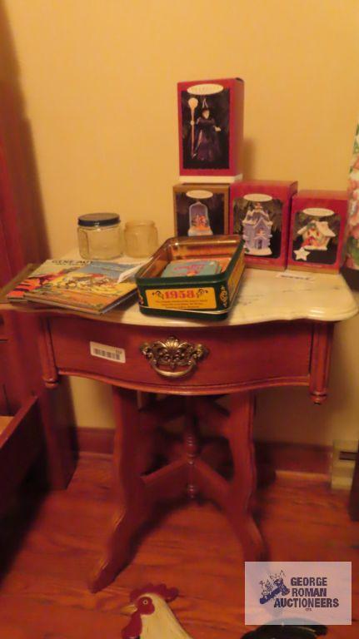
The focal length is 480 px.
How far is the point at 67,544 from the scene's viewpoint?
1216 mm

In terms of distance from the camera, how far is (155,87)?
3.56 feet

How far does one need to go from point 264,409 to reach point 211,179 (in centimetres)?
70

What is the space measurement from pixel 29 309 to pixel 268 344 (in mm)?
413

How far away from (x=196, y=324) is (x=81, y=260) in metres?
0.35

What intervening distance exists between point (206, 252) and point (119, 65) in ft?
1.68

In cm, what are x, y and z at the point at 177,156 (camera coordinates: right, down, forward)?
(0, -39, 113)

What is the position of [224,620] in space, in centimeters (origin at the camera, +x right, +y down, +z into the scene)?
(10, 65, 103)

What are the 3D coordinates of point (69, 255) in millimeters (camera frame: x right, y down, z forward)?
(-240, -139, 1043)

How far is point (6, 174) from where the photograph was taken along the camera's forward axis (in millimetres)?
1088

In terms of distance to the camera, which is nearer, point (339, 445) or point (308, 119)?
point (308, 119)

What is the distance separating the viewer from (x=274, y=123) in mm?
1073

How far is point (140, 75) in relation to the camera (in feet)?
3.55

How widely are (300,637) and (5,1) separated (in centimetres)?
152

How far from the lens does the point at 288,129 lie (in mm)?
1071

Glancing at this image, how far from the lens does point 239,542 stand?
116 centimetres

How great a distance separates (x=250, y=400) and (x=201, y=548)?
490 mm

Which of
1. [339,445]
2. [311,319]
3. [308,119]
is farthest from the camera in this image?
[339,445]

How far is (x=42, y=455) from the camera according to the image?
1366 mm

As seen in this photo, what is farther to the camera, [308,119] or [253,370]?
[308,119]

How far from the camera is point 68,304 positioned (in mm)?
750

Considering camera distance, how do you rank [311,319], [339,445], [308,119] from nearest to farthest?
[311,319] → [308,119] → [339,445]

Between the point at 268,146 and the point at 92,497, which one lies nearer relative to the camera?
the point at 268,146
